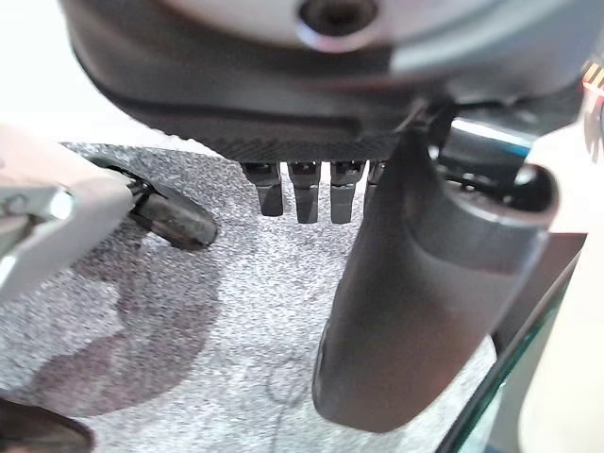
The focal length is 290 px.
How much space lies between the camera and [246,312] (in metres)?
0.470

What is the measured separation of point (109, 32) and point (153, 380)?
485mm

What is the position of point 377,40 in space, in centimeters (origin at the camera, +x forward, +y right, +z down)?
(4.1, 0.9, -2.9)

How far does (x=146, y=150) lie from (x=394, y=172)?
443mm

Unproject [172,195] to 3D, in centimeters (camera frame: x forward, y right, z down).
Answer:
(39.4, -19.4, -5.9)

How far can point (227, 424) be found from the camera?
0.463 metres

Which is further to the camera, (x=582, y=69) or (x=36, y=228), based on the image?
(x=36, y=228)

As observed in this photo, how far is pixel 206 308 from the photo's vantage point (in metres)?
0.444

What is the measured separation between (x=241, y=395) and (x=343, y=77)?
20.61 inches

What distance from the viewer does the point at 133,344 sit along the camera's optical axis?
1.330 feet

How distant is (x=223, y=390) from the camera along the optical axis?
0.458 m

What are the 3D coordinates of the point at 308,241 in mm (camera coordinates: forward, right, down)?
(509, -11, 4)

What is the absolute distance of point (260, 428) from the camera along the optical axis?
48.6 centimetres

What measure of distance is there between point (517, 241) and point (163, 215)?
1.327 ft

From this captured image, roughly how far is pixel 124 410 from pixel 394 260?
1.646ft

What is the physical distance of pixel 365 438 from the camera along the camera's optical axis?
58.0 centimetres

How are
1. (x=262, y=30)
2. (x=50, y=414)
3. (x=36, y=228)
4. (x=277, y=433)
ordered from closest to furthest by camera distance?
(x=262, y=30) < (x=36, y=228) < (x=50, y=414) < (x=277, y=433)

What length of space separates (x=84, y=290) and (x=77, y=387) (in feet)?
0.422

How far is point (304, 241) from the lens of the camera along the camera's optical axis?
50.7 cm

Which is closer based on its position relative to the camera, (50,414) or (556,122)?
(556,122)

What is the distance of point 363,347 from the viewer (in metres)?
0.073

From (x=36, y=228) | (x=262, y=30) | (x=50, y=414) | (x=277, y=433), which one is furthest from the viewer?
(x=277, y=433)

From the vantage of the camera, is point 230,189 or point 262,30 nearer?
point 262,30
